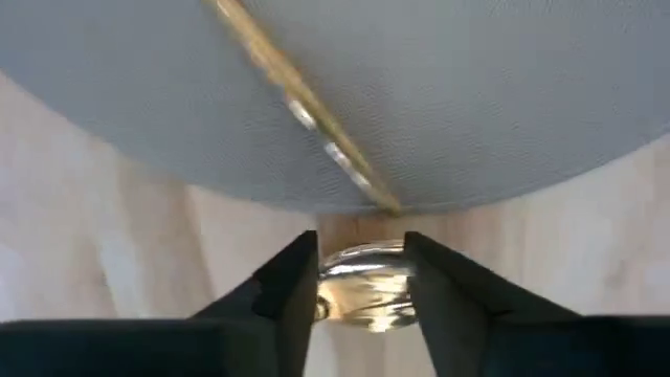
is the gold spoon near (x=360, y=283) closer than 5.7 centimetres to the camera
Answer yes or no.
no
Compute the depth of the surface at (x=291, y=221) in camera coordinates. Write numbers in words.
thirteen centimetres
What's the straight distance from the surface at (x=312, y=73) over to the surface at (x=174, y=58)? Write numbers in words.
five centimetres
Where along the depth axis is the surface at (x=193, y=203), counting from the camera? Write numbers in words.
thirteen centimetres
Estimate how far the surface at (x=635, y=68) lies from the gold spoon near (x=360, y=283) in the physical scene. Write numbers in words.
twelve centimetres
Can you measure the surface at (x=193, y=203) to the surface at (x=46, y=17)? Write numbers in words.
eight centimetres
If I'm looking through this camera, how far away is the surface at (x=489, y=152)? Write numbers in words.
thirteen centimetres
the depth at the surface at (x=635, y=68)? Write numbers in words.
twelve centimetres
